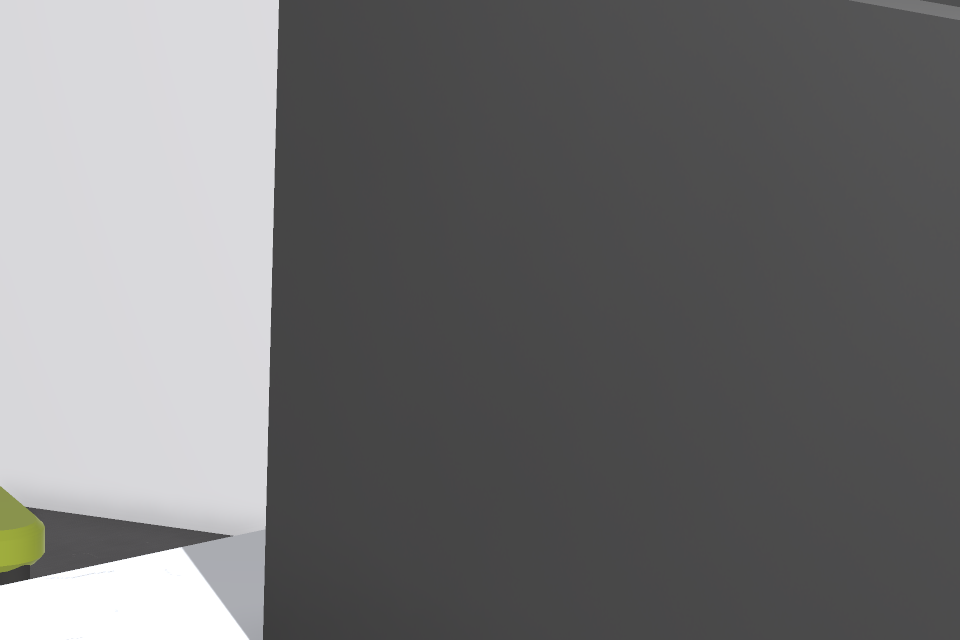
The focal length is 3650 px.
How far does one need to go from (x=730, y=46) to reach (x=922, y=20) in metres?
0.054

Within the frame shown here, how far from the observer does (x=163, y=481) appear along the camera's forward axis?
4377 millimetres

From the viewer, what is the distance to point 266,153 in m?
4.253

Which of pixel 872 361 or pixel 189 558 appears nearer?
pixel 872 361

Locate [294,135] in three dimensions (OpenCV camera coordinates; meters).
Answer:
(-0.040, -0.040, 0.788)

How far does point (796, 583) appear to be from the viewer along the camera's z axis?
645 millimetres

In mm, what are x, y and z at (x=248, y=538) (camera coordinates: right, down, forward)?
(-58, 55, 921)

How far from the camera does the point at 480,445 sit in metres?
0.733

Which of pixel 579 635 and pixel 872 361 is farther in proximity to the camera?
pixel 579 635

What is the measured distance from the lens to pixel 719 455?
662 mm

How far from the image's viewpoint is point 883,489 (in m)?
0.622

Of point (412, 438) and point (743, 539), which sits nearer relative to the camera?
point (743, 539)

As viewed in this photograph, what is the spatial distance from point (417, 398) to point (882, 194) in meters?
0.162

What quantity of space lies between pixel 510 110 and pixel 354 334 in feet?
0.263

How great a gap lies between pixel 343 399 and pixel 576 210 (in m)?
0.102

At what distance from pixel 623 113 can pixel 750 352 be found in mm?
57

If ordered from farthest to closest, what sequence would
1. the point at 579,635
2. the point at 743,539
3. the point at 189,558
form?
the point at 189,558 > the point at 579,635 > the point at 743,539

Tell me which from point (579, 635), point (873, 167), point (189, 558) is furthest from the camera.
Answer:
point (189, 558)

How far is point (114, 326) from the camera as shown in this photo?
4367 millimetres

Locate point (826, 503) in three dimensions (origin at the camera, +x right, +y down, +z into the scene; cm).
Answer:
(6.0, 3.2, 63.6)

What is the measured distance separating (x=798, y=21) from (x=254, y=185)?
11.971 ft

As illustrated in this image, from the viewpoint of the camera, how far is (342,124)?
77.0 centimetres

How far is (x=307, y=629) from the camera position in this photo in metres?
0.800
